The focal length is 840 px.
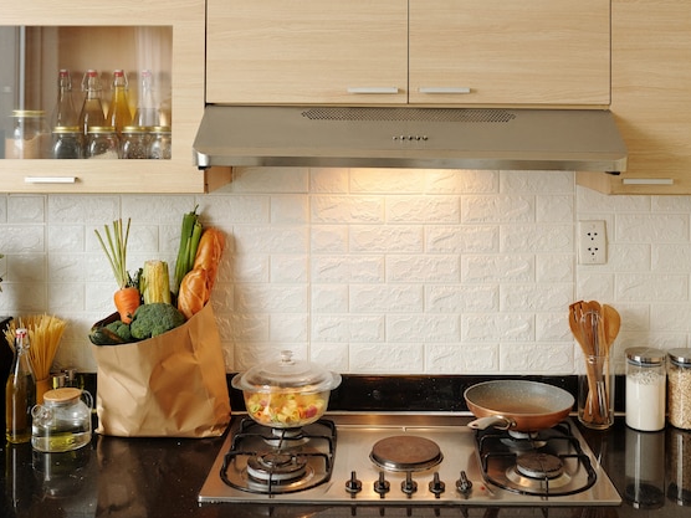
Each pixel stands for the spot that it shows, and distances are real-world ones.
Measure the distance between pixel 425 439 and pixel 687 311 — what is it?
815 millimetres

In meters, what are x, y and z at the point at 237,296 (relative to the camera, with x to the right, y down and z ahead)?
(-0.29, 0.10, 2.30)

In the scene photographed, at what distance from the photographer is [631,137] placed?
6.18 feet

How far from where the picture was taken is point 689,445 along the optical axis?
6.83ft

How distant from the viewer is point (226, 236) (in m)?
2.29

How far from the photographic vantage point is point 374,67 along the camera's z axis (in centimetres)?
187

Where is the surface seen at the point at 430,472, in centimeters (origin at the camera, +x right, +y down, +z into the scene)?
(20, 49, 194)

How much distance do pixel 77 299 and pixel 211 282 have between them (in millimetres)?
394

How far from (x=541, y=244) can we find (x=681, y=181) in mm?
464

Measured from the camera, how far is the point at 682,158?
74.1 inches

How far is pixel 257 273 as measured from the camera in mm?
2294

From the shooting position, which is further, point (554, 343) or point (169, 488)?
point (554, 343)

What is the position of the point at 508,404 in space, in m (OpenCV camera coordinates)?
(0.43, 0.39, 2.23)

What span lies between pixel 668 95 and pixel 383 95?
640 millimetres

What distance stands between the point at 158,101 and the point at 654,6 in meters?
1.14

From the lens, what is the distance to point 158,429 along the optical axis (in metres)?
2.10

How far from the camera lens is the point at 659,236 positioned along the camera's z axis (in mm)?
2261

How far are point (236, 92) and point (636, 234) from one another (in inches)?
44.9

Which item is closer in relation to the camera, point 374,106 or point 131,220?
point 374,106

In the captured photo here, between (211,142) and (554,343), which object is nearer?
(211,142)

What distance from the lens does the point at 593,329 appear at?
2183 millimetres
